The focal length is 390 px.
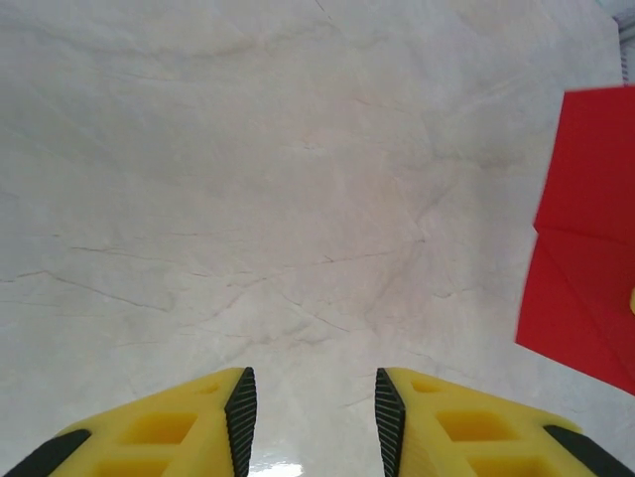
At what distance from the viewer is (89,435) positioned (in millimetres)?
61

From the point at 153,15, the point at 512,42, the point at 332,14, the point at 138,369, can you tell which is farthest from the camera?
the point at 512,42

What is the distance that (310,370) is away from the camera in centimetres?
25.4

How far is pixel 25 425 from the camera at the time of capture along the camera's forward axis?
0.17 m

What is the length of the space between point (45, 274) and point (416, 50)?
335mm

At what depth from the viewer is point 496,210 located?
1.283ft

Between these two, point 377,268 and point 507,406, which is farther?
point 377,268

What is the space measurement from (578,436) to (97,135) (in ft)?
0.74

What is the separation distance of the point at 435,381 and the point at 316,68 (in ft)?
0.84

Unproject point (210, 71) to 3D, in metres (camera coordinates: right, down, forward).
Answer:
(-0.062, -0.104, 0.239)

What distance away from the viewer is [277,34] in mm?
269

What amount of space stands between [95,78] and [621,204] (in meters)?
0.32

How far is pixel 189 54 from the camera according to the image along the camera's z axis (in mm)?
232

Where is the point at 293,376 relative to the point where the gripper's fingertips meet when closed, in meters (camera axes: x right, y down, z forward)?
(-0.013, 0.051, 0.154)

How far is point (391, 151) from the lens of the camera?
0.32m

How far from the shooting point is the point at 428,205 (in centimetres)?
33.5

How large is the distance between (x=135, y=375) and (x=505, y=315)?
33.4cm

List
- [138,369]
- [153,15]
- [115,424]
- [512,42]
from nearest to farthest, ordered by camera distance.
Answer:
[115,424]
[138,369]
[153,15]
[512,42]

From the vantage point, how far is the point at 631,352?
240mm

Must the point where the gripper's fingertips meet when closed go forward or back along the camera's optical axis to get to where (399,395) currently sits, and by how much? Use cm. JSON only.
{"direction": "back", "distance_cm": 2.0}

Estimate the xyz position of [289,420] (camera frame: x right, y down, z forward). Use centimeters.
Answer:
(-1.4, 11.3, 24.2)

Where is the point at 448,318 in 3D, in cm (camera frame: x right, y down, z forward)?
(11.7, 6.7, 33.3)

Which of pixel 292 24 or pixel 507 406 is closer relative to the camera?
pixel 507 406

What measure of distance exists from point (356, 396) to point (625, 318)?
0.18 meters

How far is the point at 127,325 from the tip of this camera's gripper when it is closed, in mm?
142

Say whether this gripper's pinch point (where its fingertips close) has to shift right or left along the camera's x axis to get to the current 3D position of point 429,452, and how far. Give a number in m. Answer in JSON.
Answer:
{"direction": "right", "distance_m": 0.016}

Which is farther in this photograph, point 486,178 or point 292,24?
point 486,178
